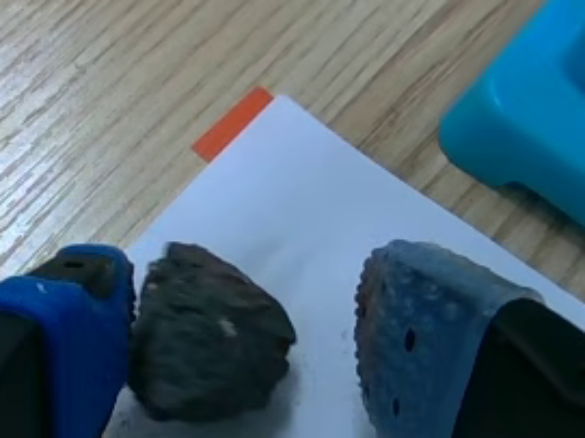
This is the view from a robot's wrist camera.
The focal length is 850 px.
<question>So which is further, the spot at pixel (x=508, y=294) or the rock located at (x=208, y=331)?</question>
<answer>My answer is the rock located at (x=208, y=331).</answer>
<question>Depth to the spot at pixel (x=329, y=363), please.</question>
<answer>Close to 136 mm.</answer>
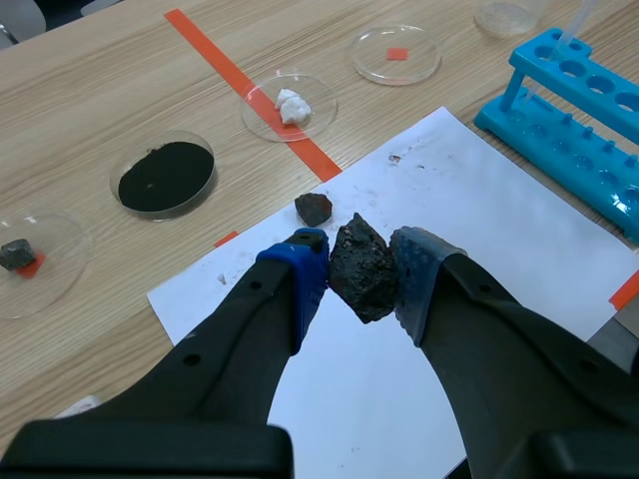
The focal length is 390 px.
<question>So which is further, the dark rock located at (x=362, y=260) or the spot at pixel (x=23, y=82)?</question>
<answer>My answer is the spot at pixel (x=23, y=82).</answer>
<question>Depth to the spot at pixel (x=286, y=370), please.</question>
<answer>Close to 254 mm.</answer>
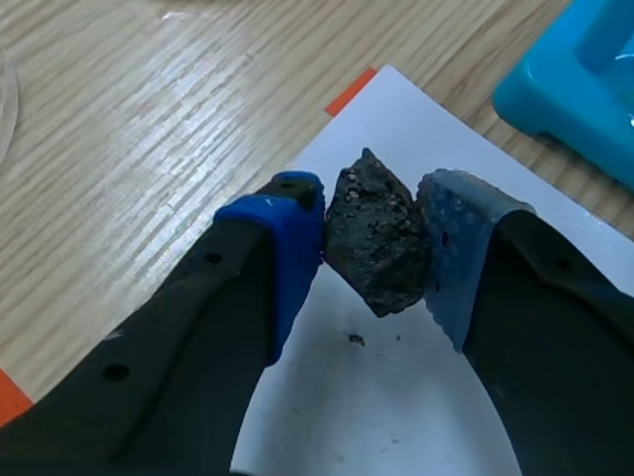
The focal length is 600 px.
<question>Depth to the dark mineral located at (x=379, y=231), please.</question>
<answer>Close to 127 mm.</answer>
